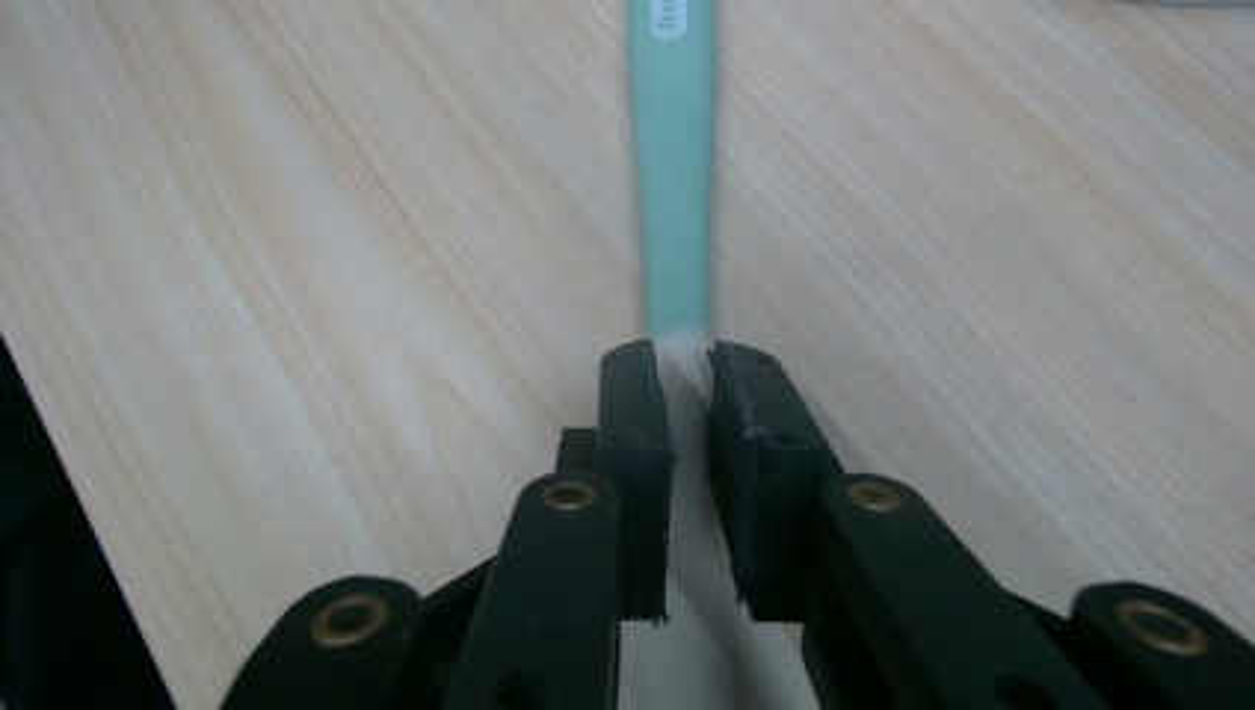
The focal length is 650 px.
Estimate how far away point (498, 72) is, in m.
0.14
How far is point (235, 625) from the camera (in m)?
0.11
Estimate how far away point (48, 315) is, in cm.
12.8
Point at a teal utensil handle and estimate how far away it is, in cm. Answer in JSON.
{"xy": [667, 173], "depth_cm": 12.2}
